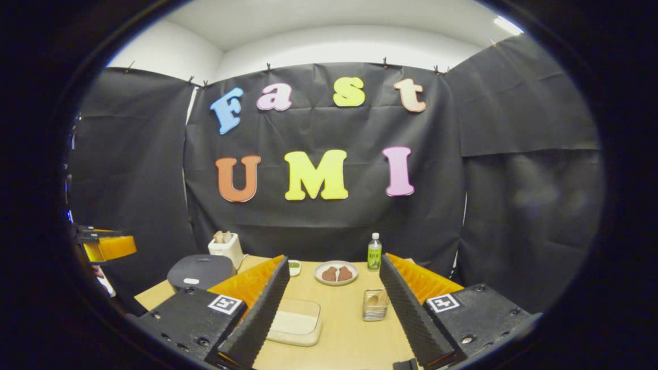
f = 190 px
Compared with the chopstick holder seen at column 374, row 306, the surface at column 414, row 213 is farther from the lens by 565 mm.
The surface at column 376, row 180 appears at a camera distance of 1018 mm.
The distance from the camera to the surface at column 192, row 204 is 983 mm.
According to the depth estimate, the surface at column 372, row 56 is 1082 mm from the camera.
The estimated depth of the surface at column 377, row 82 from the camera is 1038 mm.
